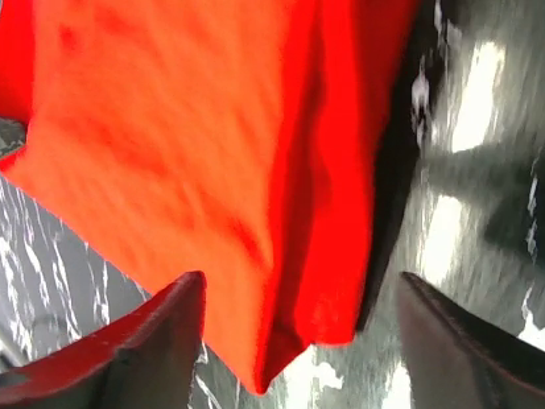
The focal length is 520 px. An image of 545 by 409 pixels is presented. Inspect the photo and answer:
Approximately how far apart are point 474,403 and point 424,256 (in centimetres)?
9.6

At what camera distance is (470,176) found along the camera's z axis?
0.494ft

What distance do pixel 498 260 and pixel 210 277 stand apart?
0.113 metres

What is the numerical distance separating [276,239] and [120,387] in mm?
103

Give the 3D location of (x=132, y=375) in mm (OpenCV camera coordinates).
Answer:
(-23, 28, 85)

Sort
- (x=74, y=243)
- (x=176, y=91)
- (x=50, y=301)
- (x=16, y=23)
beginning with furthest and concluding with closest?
(x=50, y=301) > (x=74, y=243) > (x=16, y=23) > (x=176, y=91)

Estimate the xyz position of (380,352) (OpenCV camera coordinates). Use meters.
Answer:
(0.042, 0.058, 0.198)

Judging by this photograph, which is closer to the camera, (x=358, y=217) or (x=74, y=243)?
(x=358, y=217)

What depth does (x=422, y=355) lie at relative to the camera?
4.38 inches

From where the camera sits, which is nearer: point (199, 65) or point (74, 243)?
point (199, 65)

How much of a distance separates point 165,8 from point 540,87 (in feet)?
0.435

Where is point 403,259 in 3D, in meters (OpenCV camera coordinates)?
(0.046, 0.019, 0.178)

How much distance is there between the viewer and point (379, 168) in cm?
17.4

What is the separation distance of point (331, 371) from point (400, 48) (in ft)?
0.457

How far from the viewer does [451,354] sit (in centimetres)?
8.9

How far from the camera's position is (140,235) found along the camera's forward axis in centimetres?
24.2

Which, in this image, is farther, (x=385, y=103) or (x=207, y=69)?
(x=207, y=69)

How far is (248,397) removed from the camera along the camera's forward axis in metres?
0.279

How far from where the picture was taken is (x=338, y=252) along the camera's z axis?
0.590 ft

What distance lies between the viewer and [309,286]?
19.1 centimetres

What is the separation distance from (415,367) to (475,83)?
0.260ft

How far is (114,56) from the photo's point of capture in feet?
0.728

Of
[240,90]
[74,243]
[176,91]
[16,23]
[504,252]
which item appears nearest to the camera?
[504,252]
